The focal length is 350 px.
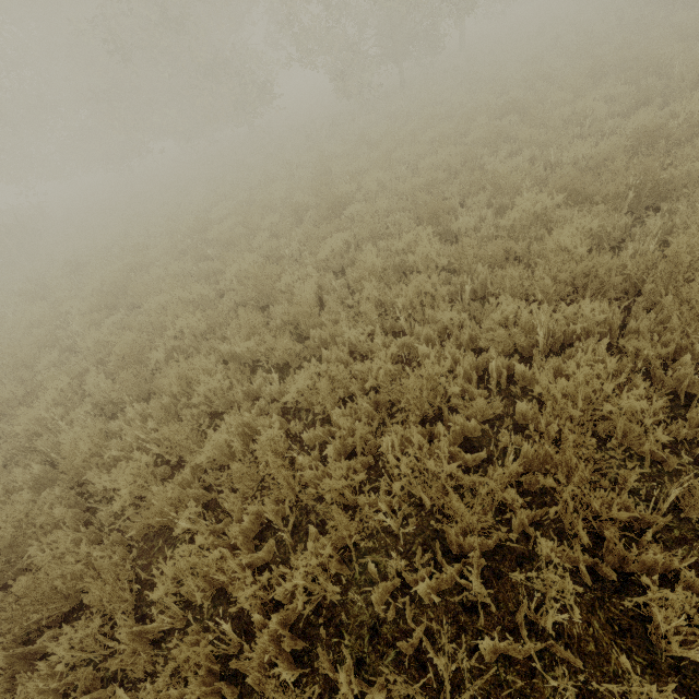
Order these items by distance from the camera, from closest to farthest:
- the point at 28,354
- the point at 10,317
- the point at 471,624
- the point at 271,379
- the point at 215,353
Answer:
the point at 471,624 → the point at 271,379 → the point at 215,353 → the point at 28,354 → the point at 10,317

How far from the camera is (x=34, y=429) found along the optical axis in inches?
211

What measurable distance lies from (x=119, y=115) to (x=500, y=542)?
80.0ft

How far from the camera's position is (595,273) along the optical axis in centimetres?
392

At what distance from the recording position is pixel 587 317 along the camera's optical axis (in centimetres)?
371

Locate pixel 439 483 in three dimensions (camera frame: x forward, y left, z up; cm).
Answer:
(292, -75, -112)

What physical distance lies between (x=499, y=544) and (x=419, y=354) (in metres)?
2.09

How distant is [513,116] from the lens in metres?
9.55

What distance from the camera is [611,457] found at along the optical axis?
296 cm

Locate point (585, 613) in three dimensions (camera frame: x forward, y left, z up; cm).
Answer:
(232, -157, -175)

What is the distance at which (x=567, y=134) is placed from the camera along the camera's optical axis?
292 inches

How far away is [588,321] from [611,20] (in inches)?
750

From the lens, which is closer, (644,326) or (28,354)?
(644,326)

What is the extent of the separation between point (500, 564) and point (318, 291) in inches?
183

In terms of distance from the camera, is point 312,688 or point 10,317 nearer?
point 312,688

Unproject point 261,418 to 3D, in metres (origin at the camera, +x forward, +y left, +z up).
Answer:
(4.00, 1.01, -0.79)

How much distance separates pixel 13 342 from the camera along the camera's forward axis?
7984 mm

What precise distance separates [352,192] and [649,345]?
7.16m

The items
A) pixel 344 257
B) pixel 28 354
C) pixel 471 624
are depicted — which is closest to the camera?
pixel 471 624

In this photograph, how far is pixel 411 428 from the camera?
3352 millimetres

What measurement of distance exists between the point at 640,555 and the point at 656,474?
28.1 inches

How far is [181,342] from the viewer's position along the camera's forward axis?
5.95 meters

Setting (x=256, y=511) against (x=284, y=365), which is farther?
(x=284, y=365)
